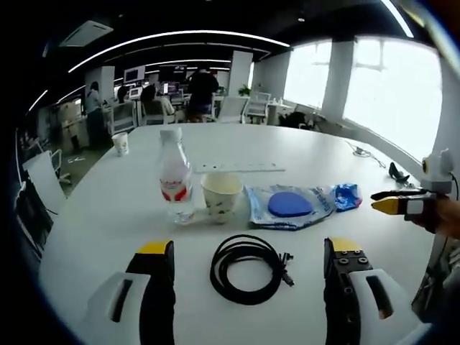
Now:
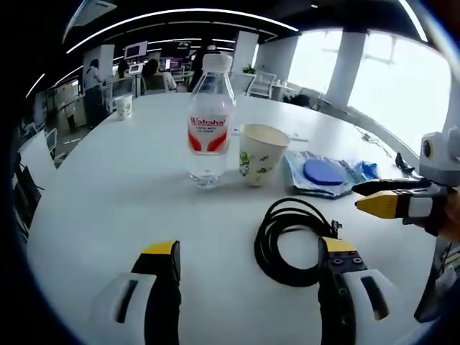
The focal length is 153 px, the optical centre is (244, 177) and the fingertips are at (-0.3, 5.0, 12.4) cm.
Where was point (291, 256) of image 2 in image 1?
[240, 281]
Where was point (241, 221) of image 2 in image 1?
[205, 251]
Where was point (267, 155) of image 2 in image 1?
[221, 202]
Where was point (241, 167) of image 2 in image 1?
[207, 208]
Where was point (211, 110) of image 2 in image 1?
[172, 174]
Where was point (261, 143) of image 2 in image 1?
[215, 193]
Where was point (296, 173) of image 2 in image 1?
[259, 209]
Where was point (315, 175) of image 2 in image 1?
[278, 209]
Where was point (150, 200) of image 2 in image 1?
[141, 232]
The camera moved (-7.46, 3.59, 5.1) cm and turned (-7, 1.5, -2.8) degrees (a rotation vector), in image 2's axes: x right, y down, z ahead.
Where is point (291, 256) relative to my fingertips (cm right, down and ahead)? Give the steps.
Match in image 1: (240, 281)
Lens distortion: too large to triangulate
Depth by eye ≈ 15.6 cm
Right of the camera ≈ 5.5 cm
Down from the camera ≈ 9.3 cm
From the fingertips = (right, down, depth) - fingertips = (5.5, 9.3, 15.6) - (-0.3, 5.0, 12.4) = (5.8, 4.3, 3.2) cm
Between the fingers? no
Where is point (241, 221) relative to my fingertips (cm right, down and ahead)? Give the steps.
Match in image 1: (205, 251)
Lens distortion: too large to triangulate
Depth by eye ≈ 18.6 cm
Right of the camera ≈ -0.4 cm
Down from the camera ≈ 5.5 cm
From the fingertips = (right, down, depth) - fingertips = (-0.4, 5.5, 18.6) - (-0.3, 5.0, 12.4) = (-0.1, 0.5, 6.2) cm
Between the fingers? no
